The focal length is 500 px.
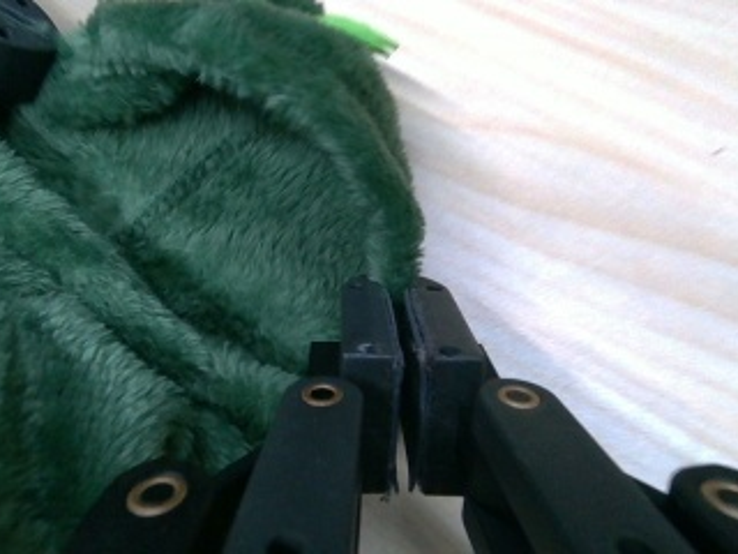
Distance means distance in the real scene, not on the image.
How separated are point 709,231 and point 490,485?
0.303 feet

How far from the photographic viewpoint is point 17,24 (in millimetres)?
104

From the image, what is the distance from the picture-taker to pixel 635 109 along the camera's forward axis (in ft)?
0.45

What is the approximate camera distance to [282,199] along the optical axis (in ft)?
0.35

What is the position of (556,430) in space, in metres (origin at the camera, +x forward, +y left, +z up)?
(0.062, -0.023, -0.019)

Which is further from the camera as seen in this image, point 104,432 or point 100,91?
point 100,91

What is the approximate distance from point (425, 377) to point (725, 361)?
79 mm

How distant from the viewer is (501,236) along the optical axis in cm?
12.7

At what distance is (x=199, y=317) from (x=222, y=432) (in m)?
0.02

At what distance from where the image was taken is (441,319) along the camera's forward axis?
8.4 cm

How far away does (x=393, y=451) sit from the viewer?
76mm

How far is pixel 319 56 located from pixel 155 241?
0.05 m

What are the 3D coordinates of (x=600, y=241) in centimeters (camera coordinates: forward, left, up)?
(12.4, -5.6, 0.9)

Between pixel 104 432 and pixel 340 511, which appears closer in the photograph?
pixel 340 511

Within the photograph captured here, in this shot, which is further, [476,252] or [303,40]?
[476,252]

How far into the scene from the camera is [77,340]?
0.09 metres

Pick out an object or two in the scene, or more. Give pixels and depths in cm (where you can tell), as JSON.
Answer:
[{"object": "bright green tag", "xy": [358, 33]}, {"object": "green fabric", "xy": [231, 231], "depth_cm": 10.6}]

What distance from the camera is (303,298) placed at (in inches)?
3.92
